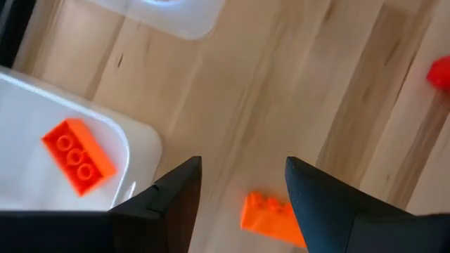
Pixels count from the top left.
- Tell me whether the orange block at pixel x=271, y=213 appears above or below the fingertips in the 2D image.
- Below.
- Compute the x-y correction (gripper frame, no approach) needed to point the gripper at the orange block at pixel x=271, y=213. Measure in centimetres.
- 2.5 cm right, 6.9 cm down.
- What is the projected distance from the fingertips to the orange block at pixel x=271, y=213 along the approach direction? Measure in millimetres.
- 49 mm.
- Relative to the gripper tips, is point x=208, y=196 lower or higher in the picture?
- Lower.
